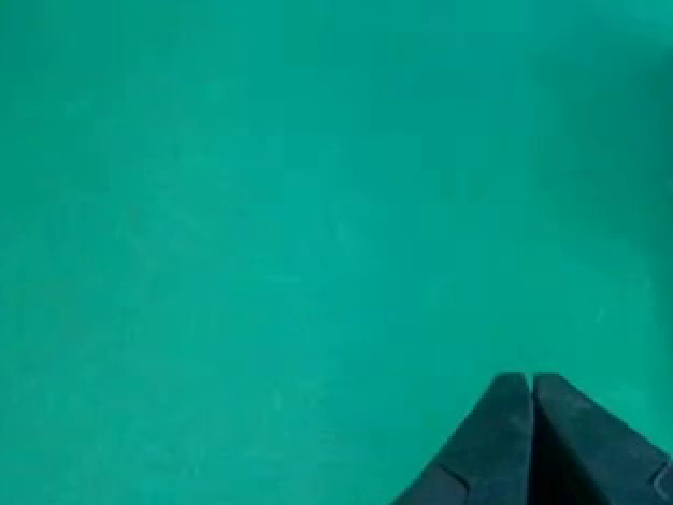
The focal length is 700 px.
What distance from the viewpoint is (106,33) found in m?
0.393

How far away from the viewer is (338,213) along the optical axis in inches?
13.20

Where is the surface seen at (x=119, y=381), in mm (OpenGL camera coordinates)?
(-83, -51, -288)

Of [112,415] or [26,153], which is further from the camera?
[26,153]

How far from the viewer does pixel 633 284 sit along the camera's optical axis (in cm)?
31.9

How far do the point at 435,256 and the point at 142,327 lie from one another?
129 mm

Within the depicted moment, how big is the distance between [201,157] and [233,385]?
0.119 metres

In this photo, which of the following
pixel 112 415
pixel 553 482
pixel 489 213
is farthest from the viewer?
pixel 489 213

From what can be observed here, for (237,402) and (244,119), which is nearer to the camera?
(237,402)

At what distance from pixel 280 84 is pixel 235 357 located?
6.18 inches

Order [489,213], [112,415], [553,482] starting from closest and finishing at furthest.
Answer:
1. [553,482]
2. [112,415]
3. [489,213]

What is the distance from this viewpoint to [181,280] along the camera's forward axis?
1.029 ft

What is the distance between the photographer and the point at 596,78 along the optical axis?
39.6cm

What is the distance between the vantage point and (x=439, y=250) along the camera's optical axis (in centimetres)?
32.6

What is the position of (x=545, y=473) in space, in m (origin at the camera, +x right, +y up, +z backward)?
(0.025, -0.027, -0.081)

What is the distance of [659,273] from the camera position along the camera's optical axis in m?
0.322

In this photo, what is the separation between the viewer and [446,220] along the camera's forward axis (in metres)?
0.336

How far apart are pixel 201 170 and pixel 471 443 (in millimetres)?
286

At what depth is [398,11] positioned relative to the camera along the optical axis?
41.7 cm

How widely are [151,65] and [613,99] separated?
253 mm

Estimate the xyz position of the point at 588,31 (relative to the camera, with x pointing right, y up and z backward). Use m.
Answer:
(0.156, 0.139, -0.419)

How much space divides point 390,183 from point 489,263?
6.4 centimetres
